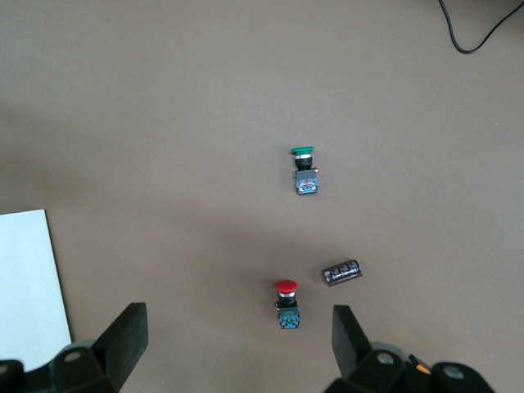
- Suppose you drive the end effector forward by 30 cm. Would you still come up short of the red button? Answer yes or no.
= Yes.
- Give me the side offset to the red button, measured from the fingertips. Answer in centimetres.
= right by 5.0
